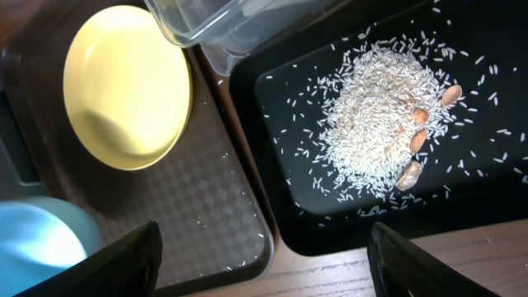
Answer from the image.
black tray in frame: yes
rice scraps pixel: (372, 115)
